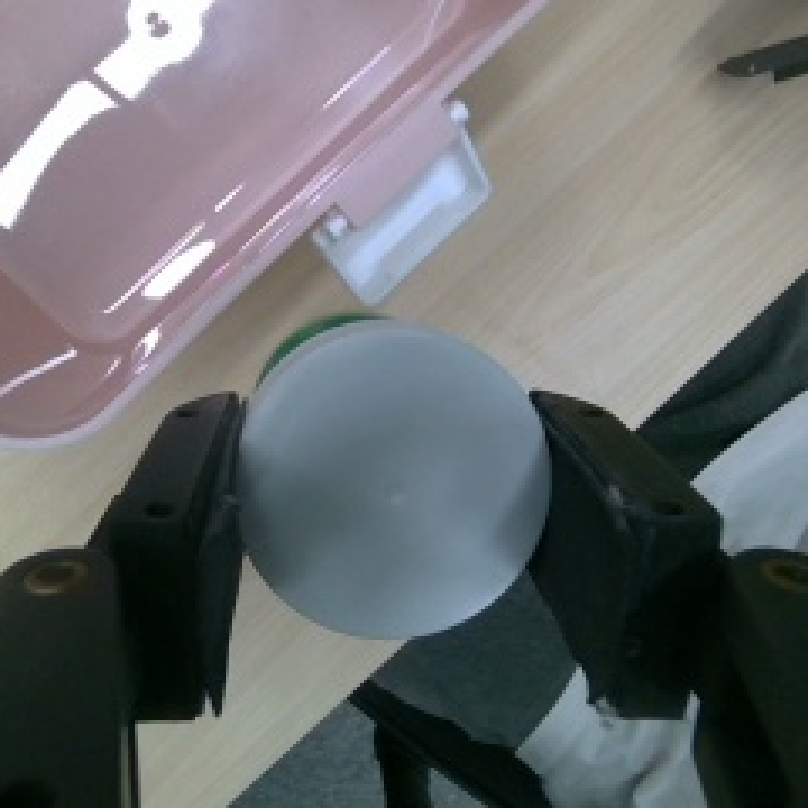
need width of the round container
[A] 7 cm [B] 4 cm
B
